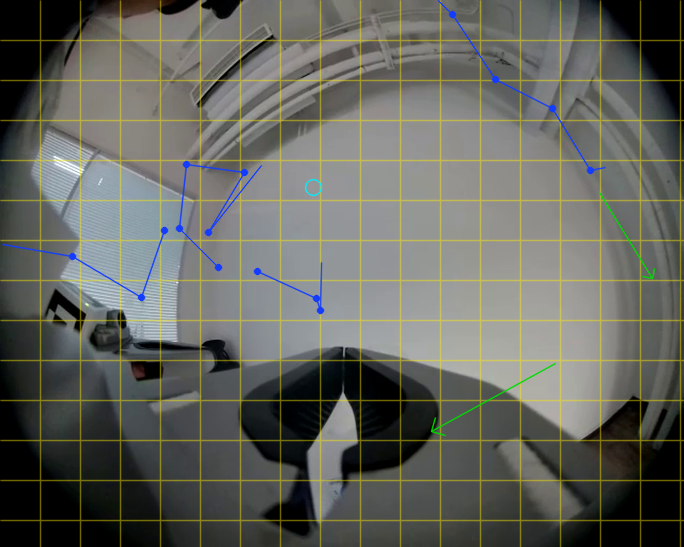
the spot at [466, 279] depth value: 542 mm.
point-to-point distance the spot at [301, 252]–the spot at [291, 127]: 1438 mm.
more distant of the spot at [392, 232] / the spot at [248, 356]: The spot at [248, 356].
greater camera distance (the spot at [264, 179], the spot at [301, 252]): The spot at [264, 179].
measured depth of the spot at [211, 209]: 1333 mm.
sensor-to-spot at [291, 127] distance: 1244 mm.
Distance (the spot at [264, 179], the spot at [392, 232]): 1173 mm.
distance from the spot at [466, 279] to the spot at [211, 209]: 2119 mm.
